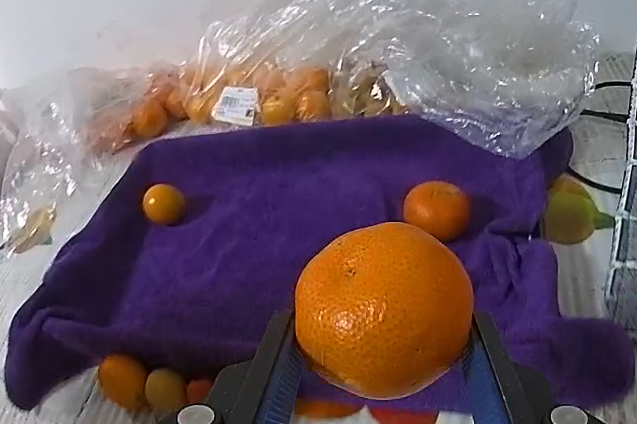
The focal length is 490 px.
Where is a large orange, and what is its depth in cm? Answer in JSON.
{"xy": [383, 317], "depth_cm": 9.7}
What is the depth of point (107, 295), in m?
0.313
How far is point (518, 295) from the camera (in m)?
0.258
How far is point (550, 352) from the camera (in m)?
0.202
